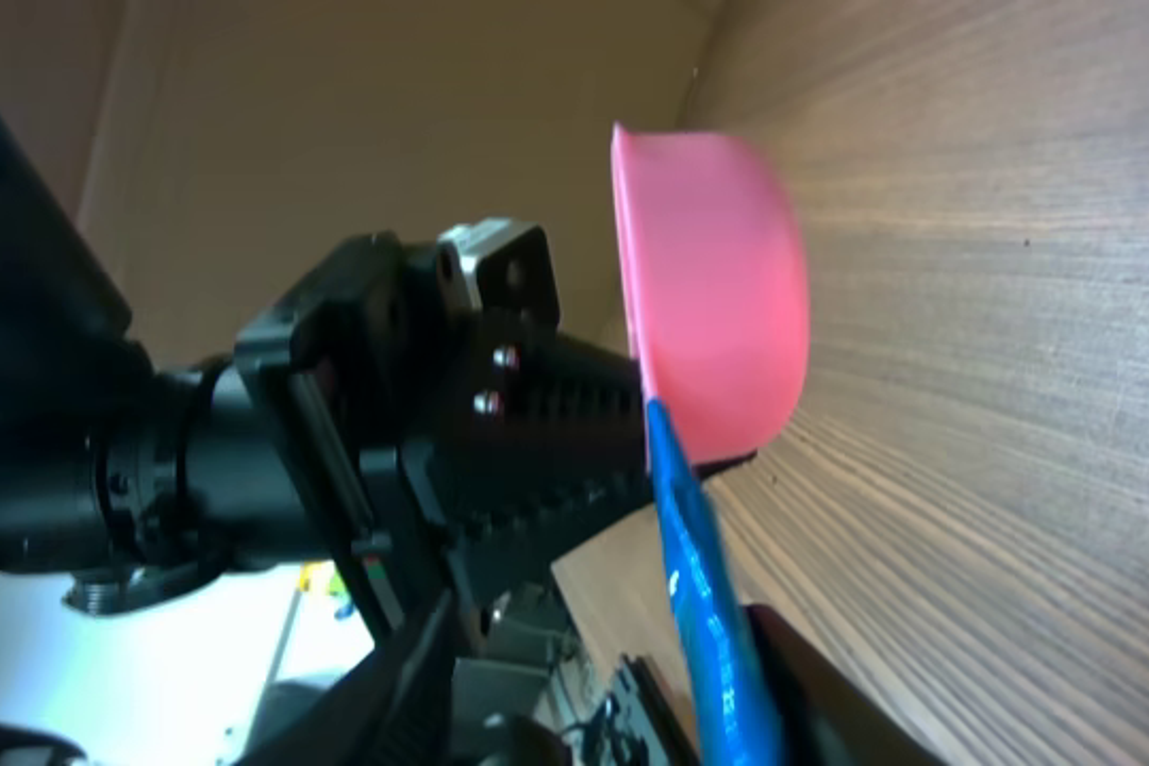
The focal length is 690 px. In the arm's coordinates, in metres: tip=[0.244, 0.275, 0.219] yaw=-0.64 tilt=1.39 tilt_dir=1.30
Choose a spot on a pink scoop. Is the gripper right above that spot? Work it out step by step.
Pink scoop: at (713, 254)
Spot straight below the gripper: right of the picture
Gap right in the picture ≈ 0.025 m (measured parallel to the ground, though from here the point appears left of the landing spot)
Gap up in the picture ≈ 0.061 m
Picture right, in the arm's axes = (cos(yaw), sin(yaw)) = (cos(-0.64), sin(-0.64)) = (0.802, -0.597)
Picture up, in the arm's axes = (-sin(yaw), cos(yaw)) = (0.597, 0.802)
Move = gap right × picture right + gap up × picture up = 0.025 × (0.802, -0.597) + 0.061 × (0.597, 0.802) = (0.056, 0.034) m
Target = tip + move = (0.244, 0.275) + (0.056, 0.034) = (0.300, 0.309) m
Distance to move = √(0.056² + 0.034²) = 0.066 m
Lined up (within 0.02 m)? 0.066 ≥ 0.02, so no
